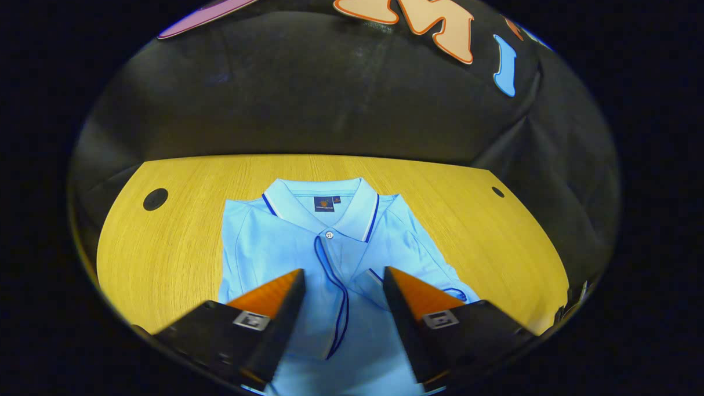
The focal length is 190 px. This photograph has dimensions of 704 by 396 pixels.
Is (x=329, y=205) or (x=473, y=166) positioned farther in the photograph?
(x=473, y=166)

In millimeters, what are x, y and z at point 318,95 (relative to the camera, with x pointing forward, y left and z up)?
(253, 52, 186)

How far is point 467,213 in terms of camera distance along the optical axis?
30.4 centimetres

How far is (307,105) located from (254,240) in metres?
0.24

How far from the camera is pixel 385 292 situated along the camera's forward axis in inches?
5.34

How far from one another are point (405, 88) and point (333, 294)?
0.37m

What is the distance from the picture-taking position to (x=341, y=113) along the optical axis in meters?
0.29

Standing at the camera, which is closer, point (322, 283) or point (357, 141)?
point (322, 283)

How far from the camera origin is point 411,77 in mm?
258

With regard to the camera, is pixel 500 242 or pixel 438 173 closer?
pixel 500 242

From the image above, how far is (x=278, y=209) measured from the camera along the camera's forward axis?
0.21 m

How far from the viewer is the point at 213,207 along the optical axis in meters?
0.19

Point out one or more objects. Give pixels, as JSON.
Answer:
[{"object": "yellow wood-grain table", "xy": [164, 257]}]

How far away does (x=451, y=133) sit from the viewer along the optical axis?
368 mm

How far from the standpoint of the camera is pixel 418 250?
0.22 m

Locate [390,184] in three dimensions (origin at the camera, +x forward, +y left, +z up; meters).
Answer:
(0.317, -0.067, 0.026)

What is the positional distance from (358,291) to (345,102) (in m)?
0.31

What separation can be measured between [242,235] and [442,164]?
46.2 centimetres
